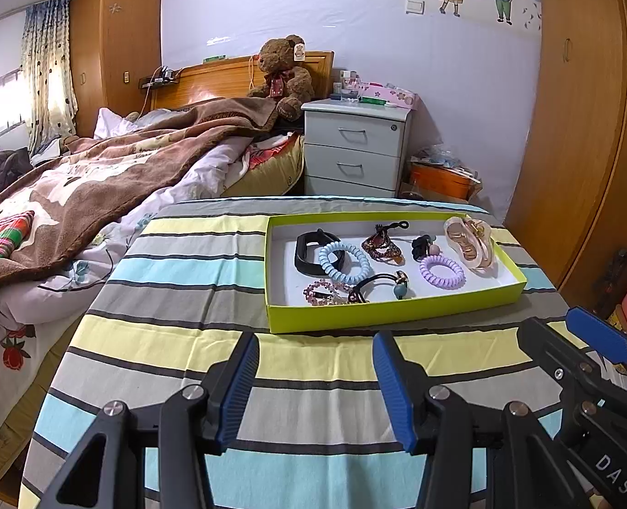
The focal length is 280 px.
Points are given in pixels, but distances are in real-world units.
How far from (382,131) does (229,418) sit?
103.5 cm

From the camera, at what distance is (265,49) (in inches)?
40.69

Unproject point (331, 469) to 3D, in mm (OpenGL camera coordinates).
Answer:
(12, -138, -142)

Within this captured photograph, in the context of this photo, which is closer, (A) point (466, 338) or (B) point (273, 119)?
(A) point (466, 338)

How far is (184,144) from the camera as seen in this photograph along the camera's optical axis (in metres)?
0.877

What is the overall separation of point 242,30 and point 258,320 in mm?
1848

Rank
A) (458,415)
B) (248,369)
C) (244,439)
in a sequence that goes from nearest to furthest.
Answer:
(458,415)
(248,369)
(244,439)

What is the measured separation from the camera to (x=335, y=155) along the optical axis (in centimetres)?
105.9

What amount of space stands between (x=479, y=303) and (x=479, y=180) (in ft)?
4.025

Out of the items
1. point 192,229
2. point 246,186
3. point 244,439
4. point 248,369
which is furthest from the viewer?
point 246,186

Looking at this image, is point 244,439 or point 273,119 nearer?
point 244,439

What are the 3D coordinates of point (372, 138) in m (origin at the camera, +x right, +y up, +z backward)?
(0.217, 0.431, -0.966)

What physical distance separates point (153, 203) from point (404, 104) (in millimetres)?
1089

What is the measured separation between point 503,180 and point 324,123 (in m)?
0.988

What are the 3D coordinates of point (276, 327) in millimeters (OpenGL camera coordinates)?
(-31, -61, -228)

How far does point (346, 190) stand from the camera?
112.6cm

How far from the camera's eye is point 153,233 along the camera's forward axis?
360 millimetres

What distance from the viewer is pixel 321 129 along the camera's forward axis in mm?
1017

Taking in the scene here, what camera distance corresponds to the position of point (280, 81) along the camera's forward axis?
1.091 m

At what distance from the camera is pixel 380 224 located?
348 mm

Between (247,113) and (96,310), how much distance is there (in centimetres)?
103.5

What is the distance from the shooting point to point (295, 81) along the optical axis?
104.6cm

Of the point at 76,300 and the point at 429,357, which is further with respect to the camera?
the point at 76,300
